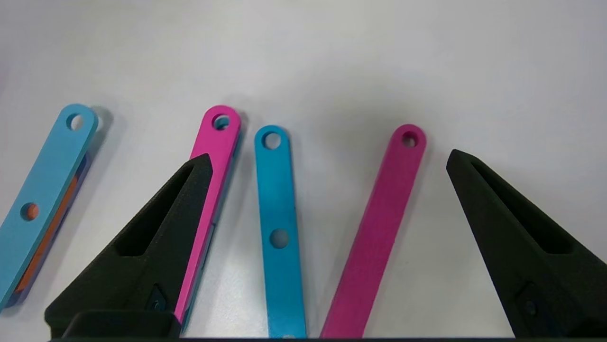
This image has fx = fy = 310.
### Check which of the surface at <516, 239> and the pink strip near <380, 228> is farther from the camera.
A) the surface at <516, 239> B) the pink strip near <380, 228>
B

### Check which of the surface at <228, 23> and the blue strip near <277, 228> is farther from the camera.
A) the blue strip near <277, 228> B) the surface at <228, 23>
B

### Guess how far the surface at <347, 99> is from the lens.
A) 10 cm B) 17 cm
B

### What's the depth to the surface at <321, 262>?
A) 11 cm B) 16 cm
B

